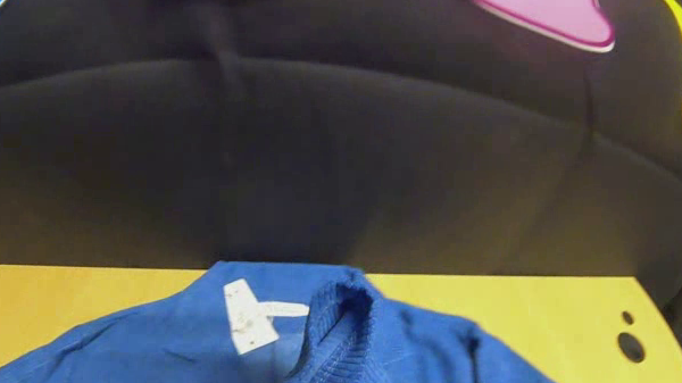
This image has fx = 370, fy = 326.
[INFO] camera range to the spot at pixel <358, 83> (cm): 27.3
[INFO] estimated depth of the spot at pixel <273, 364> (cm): 25.3
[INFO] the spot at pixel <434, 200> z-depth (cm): 34.6
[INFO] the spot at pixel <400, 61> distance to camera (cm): 26.5
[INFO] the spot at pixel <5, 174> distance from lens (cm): 25.2
